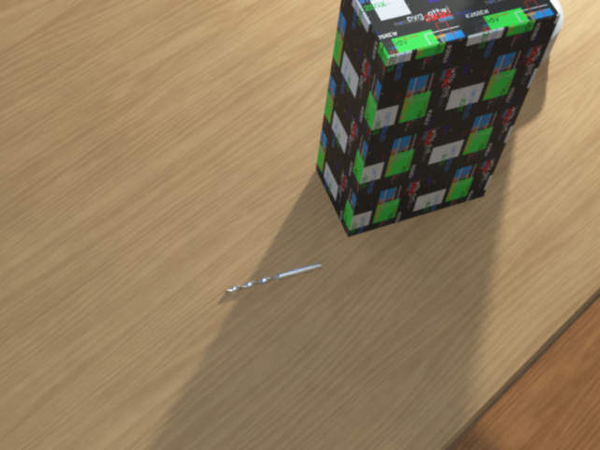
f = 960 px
Depth reading at the box at pixel (424,102)? [cm] Roughly 50.6 centimeters
I'm trying to figure out if pixel (226,30) or pixel (451,105) is closer to the camera. Which? Pixel (451,105)
Please identify which of pixel (519,131) and pixel (420,160) is nearest the camera. Pixel (420,160)
More than 30 centimeters between the camera and pixel (168,12)? (Y/N) Y
What is the direct line distance between the box at pixel (424,102) and pixel (493,147)? [cm] Roughly 8.9 centimeters
